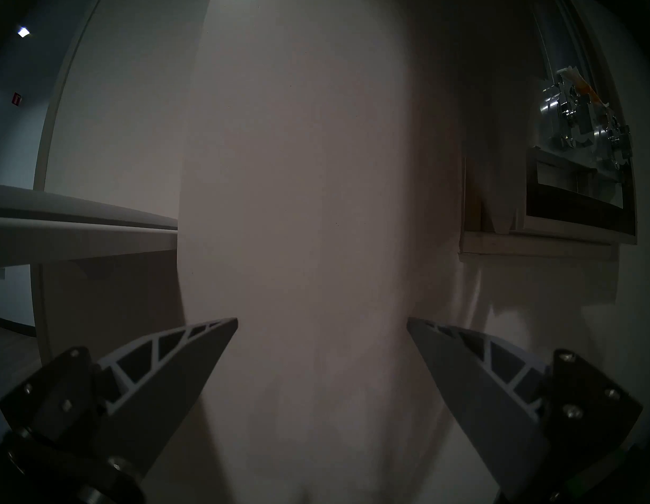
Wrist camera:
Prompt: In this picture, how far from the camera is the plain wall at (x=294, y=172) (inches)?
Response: 9.5 in

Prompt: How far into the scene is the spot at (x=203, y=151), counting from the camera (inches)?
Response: 8.9 in

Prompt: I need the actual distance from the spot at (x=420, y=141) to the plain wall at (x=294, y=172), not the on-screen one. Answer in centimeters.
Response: 13.6 cm

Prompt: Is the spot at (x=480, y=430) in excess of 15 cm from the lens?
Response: no

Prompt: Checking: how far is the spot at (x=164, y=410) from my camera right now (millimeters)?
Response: 67 mm

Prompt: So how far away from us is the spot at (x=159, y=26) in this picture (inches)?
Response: 11.1 in

